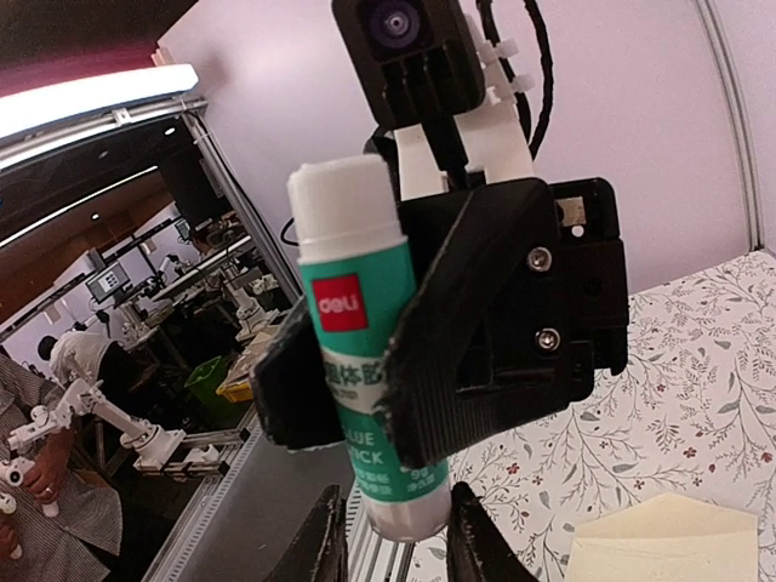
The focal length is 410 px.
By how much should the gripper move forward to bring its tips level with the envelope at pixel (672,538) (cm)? 11.1 cm along the approach axis.
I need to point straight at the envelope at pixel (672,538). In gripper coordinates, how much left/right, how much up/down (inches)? Move 12.2 in to the right and 11.7 in down.
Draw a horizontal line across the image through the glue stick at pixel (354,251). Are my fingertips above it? No.
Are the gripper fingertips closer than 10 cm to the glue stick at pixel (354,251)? yes
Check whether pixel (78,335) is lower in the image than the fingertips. No.
